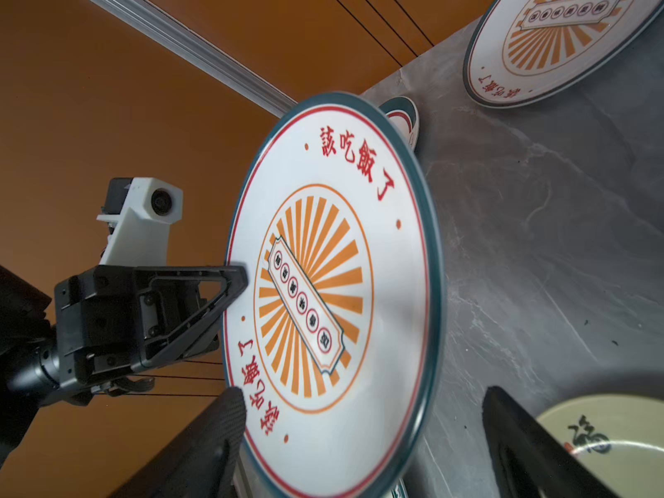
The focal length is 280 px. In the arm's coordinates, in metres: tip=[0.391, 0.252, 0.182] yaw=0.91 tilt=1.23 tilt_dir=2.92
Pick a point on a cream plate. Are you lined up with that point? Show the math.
Cream plate: pixel (657, 450)
Where the gripper would land if lowered vertically: (375, 401)
Error right in the picture ~ 0.046 m
Error up in the picture ~ -0.018 m
Picture right, in the arm's axes = (cos(yaw), sin(yaw)) = (cos(0.91), sin(0.91)) = (0.614, 0.790)
Picture up, in the arm's axes = (-sin(yaw), cos(yaw)) = (-0.790, 0.614)
Move = error right * picture right + error up * picture up = 0.046 * (0.614, 0.790) + (-0.018) * (-0.790, 0.614) = (0.042, 0.025) m
Goal = tip + move = (0.391, 0.252) + (0.042, 0.025) = (0.433, 0.277) m
Length of the move = sqrt(0.042**2 + 0.025**2) = 0.049 m
Lined up (within 0.02 m)? 0.049 >= 0.02, so no
